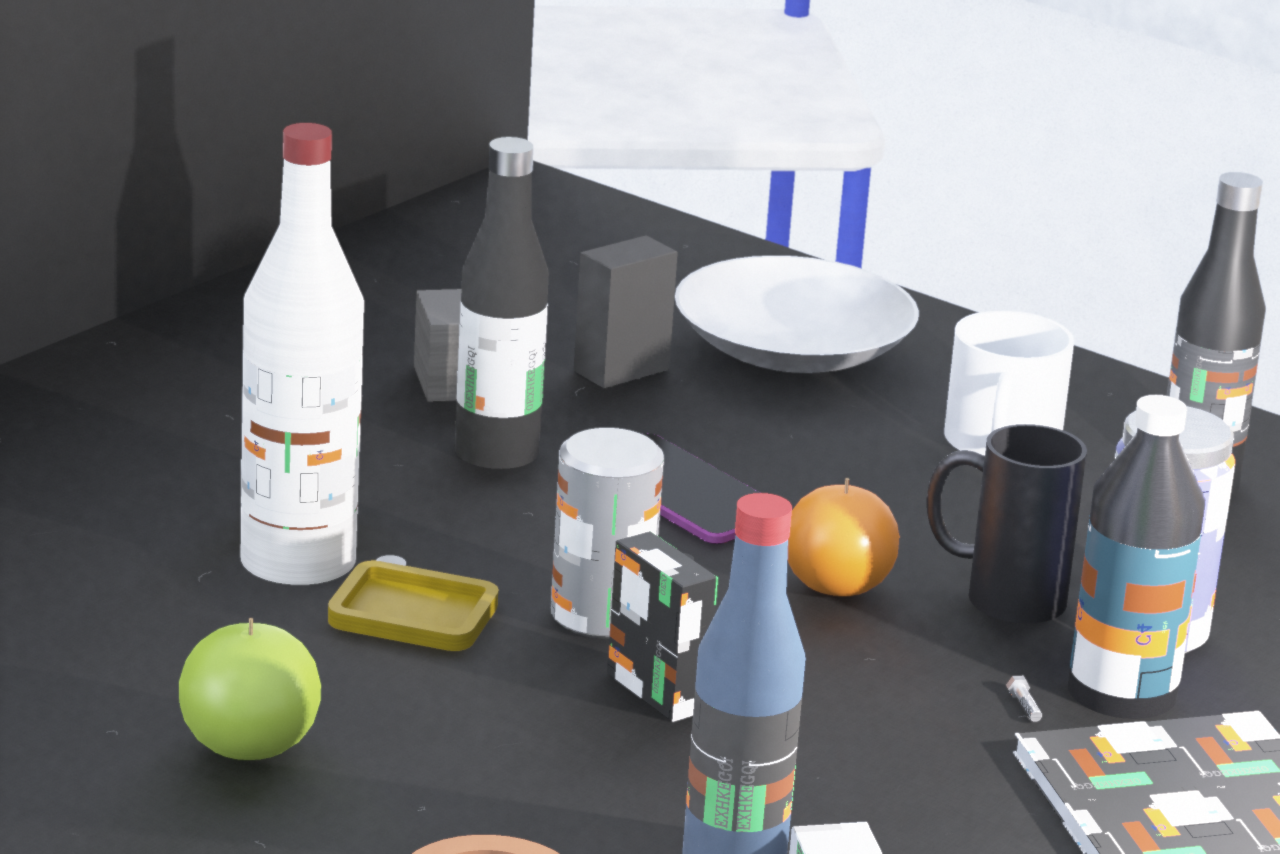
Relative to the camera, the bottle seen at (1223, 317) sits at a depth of 2.42m.
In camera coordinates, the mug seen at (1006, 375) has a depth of 2.48m.
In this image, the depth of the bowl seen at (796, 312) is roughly 2.72m.
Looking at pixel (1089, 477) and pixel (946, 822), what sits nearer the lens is pixel (946, 822).
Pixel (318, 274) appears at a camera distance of 2.21m.
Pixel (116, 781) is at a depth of 2.06m.
